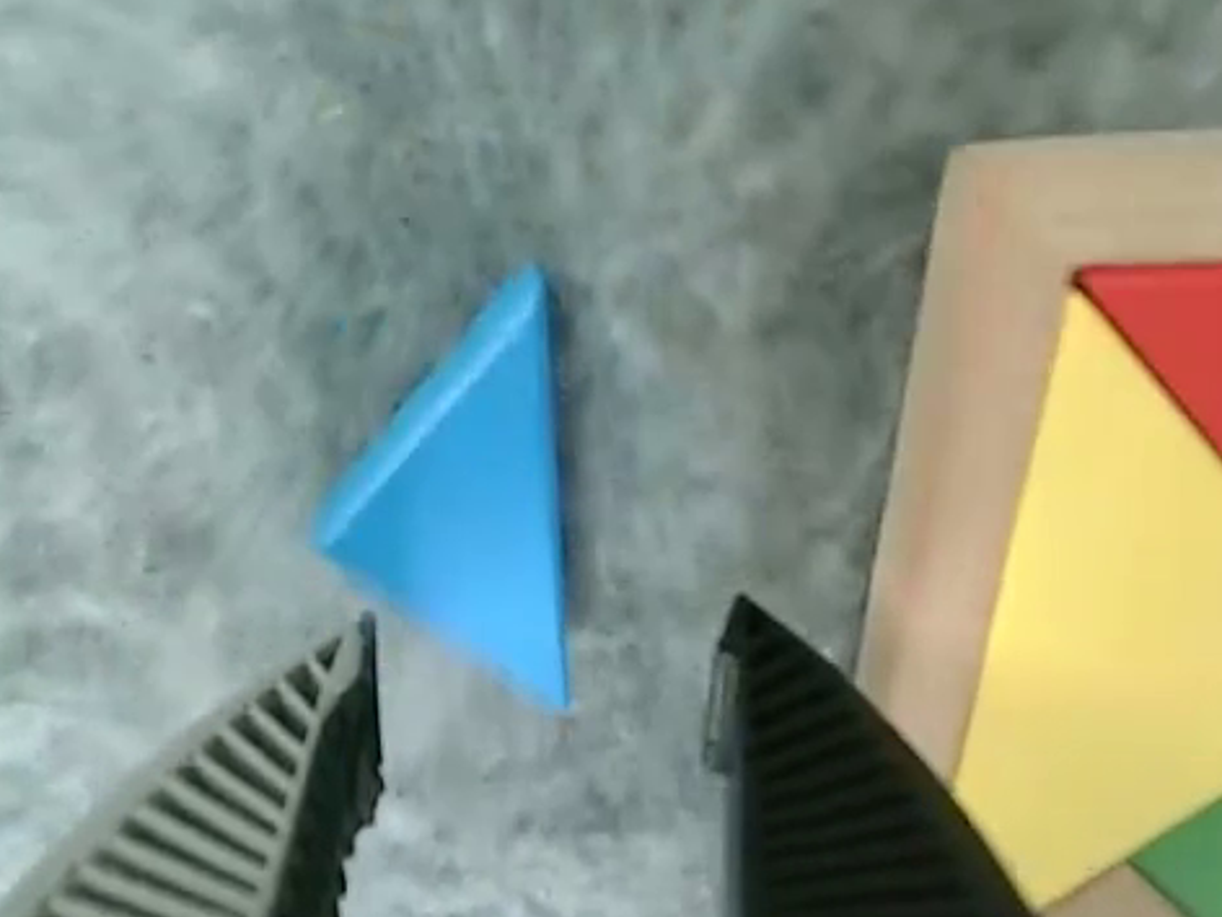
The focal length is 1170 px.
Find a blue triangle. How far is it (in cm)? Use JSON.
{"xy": [464, 501], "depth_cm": 11.9}
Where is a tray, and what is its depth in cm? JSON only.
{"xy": [954, 395], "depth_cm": 11.4}
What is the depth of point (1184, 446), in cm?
11.4
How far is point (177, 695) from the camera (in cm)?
13.9
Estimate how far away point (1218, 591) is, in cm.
12.3
